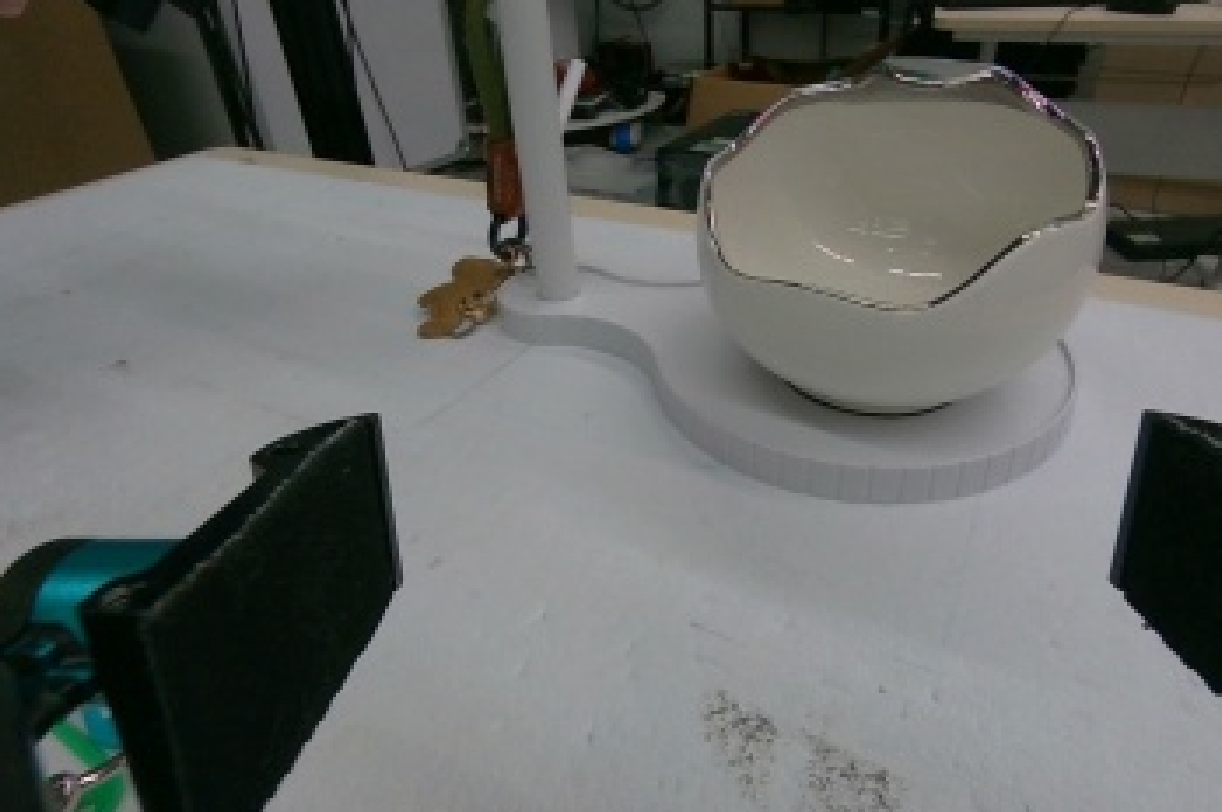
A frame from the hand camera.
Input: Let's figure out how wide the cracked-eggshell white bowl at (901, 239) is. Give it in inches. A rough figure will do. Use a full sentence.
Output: The real-world width of the cracked-eggshell white bowl at (901, 239) is close to 5 inches.
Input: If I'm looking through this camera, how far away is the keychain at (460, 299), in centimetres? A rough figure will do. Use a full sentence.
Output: Seen from the camera, the keychain at (460, 299) lies at a depth of 37 centimetres.
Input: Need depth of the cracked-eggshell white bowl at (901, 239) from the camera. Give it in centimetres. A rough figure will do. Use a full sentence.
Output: From where the picture was taken, the cracked-eggshell white bowl at (901, 239) is about 31 centimetres away.
